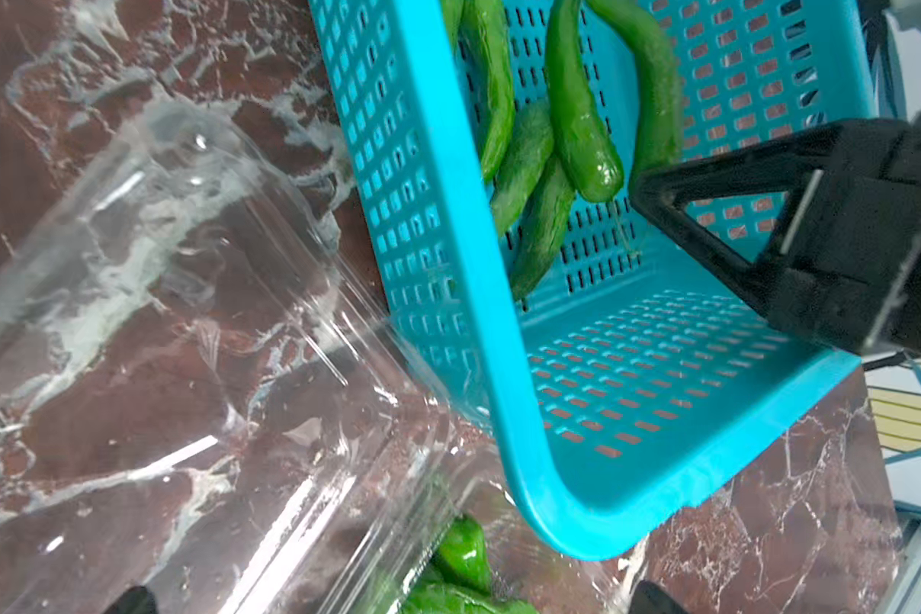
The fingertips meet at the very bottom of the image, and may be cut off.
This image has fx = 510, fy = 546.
1. Is the teal basket seen at (632, 384) found on the right side of the jaws from the camera's view?
A: No B: Yes
B
2. how far is the teal basket seen at (632, 384) in front of gripper along the direction its pointing
A: 6 cm B: 11 cm
B
